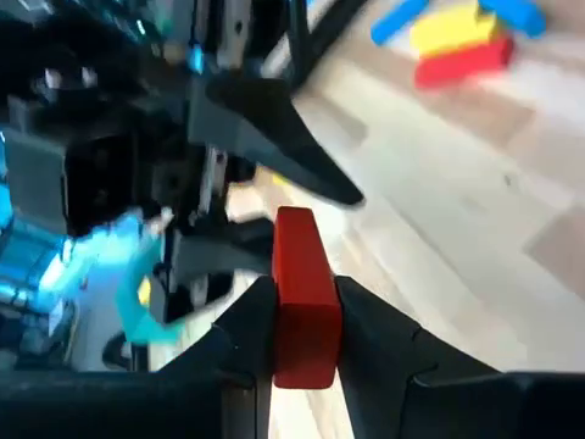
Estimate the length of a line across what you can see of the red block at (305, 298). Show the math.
Physical size ≈ 1.4 cm
Endpoints: (279, 298), (338, 298)
Size in the image = 338 - 279 = 59 px
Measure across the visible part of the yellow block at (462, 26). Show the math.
Physical size ≈ 9.2 cm
Endpoints: (411, 39), (496, 18)
Size in the image = √((496 - 411)² + (39 - 18)²) = 88 px
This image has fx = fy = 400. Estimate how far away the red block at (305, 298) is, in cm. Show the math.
Depth = focal length · physical size / size in the image = 400 · 1.4 / 59 = 9.5 cm
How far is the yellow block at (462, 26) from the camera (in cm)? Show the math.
Depth = focal length · physical size / size in the image = 400 · 9.2 / 88 = 41.8 cm
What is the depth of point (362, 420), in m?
0.075
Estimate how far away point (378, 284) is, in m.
0.357
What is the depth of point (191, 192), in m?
0.209
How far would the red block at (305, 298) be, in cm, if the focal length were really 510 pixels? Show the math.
Depth = focal length · physical size / size in the image = 510 · 1.4 / 59 = 12.1 cm
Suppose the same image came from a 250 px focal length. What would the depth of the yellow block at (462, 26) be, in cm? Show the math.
Depth = focal length · physical size / size in the image = 250 · 9.2 / 88 = 26.1 cm
